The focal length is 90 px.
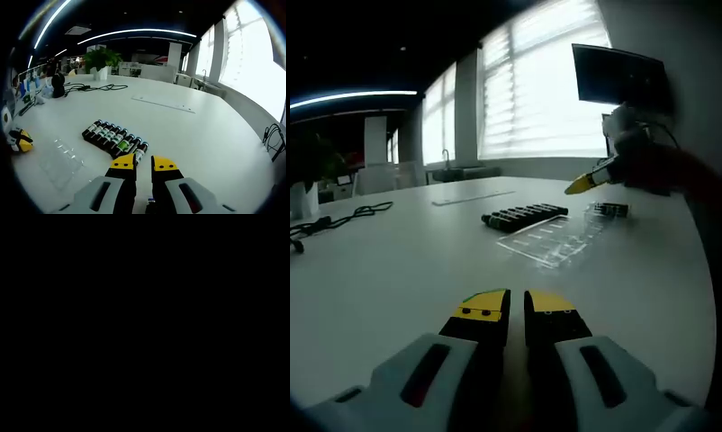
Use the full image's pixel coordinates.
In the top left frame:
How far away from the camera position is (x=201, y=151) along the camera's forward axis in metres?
0.191

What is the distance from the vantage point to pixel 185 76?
105.68 inches

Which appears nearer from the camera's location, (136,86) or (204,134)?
(204,134)

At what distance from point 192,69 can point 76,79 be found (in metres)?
5.155

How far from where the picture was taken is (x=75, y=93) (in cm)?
44.5

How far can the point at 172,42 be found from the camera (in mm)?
4448

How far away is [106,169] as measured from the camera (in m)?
0.134

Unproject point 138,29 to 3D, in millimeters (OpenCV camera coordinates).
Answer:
(-381, -3778, 3236)

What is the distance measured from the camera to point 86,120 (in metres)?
0.245

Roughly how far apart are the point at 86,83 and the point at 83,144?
0.673m

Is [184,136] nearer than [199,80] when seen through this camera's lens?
Yes

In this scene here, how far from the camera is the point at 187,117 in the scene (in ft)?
1.108

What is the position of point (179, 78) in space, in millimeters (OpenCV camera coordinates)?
(1064, -1017, 2841)

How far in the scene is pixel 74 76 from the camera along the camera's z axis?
983mm

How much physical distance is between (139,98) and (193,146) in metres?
0.320

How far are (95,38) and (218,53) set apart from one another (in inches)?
249.01
